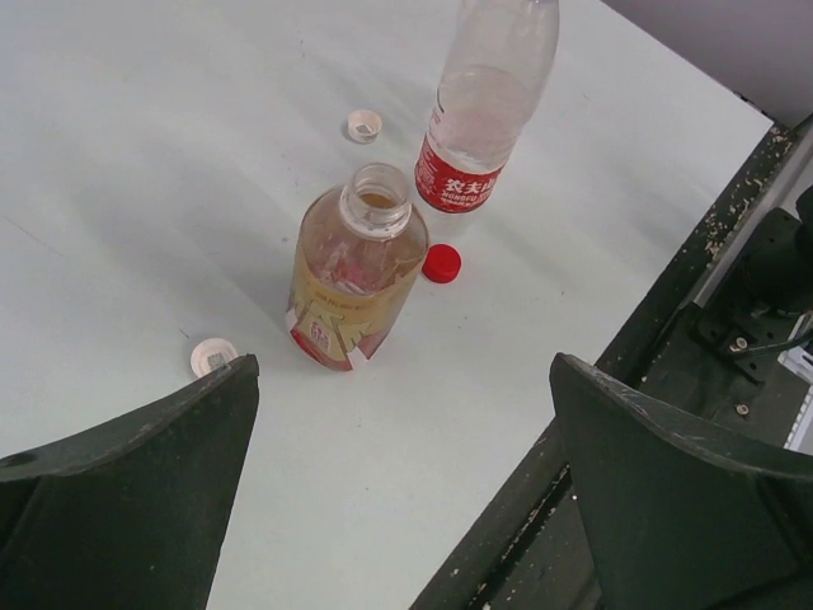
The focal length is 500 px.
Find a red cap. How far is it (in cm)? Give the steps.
Position in the image: (442, 264)
Endpoints: (436, 282), (449, 245)
Size in the image = √((449 − 436)² + (282 − 245)²) = 39 px
Physical size ≈ 3.4 cm
Distance = focal length × physical size ÷ size in the image = 500 × 3.4 ÷ 39 = 43.6 cm
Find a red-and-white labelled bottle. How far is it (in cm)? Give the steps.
Position in the image: (489, 108)
Endpoints: (437, 86), (531, 115)
Size in the image = √((531 − 437)² + (115 − 86)²) = 98 px
Physical size ≈ 6.2 cm
Distance = focal length × physical size ÷ size in the image = 500 × 6.2 ÷ 98 = 31.6 cm
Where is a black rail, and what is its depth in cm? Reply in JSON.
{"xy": [712, 292], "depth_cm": 44.3}
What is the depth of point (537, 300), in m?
0.41
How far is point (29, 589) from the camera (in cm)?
6.5
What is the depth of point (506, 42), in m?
0.27
